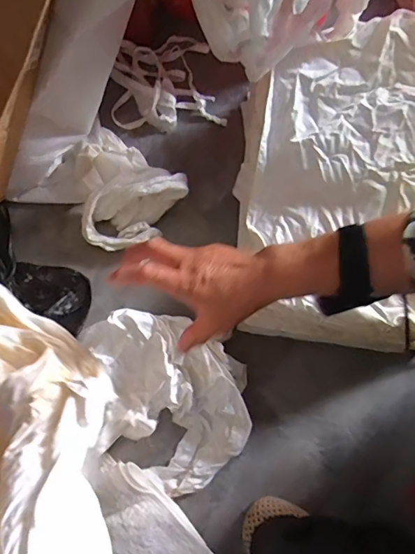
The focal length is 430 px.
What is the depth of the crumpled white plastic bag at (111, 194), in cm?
66.2
